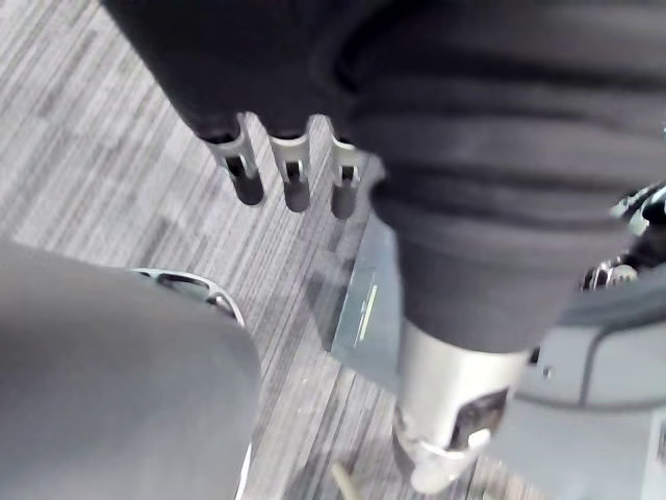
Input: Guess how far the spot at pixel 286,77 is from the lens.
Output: 6.5 centimetres
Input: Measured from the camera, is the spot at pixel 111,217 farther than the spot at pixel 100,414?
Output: Yes
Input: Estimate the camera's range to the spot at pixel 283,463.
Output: 58.3 centimetres
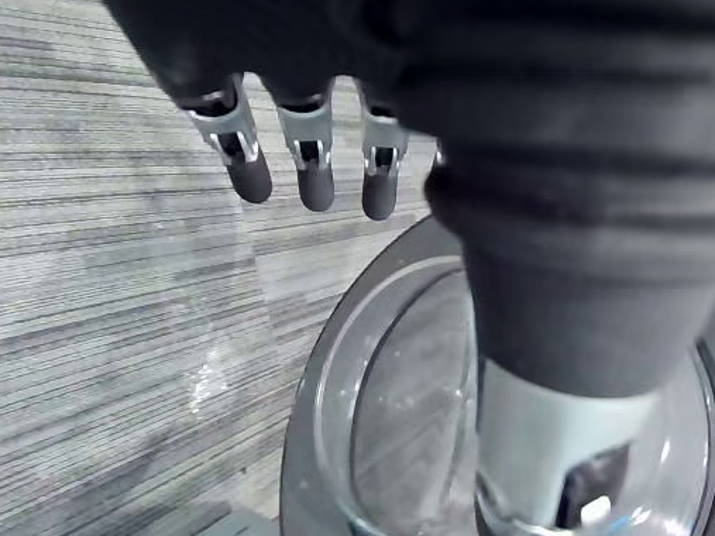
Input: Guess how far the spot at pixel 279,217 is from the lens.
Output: 70.7 centimetres
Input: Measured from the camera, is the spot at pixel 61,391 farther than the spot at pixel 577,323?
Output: Yes
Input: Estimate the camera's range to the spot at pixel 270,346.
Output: 67.8 centimetres
